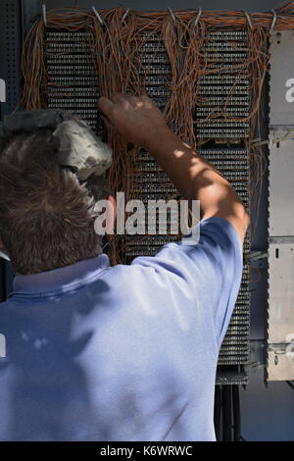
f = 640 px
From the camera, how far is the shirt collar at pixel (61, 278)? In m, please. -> 1.069 meters.
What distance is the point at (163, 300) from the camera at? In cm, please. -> 106.6 centimeters.
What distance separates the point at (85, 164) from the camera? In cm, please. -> 110.4 centimeters.
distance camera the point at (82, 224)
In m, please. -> 1.076 meters.
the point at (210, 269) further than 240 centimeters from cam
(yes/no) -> No.
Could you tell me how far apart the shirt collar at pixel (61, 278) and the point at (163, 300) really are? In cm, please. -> 17.3 centimeters.
